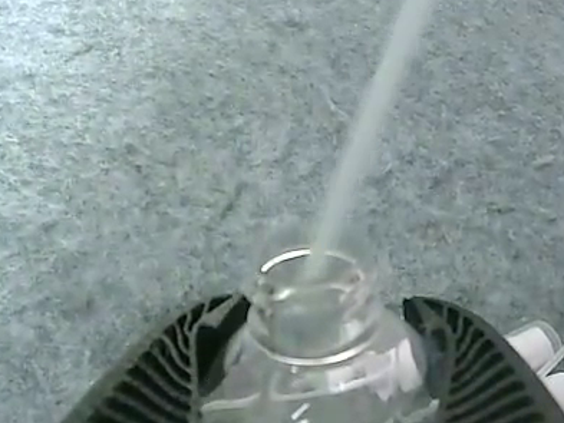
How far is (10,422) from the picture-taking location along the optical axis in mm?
230

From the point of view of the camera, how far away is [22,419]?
0.758 feet

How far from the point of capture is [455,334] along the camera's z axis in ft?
0.353

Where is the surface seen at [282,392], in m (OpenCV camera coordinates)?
(0.000, 0.031, 0.116)

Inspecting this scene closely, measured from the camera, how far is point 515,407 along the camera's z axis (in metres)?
0.089

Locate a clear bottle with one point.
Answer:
(312,417)

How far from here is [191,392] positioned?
10.1cm

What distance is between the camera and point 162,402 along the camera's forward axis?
0.097m

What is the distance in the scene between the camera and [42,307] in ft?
0.821

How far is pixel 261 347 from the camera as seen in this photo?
11.8 centimetres

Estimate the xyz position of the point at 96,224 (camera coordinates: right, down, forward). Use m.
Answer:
(-0.073, 0.005, 0.271)
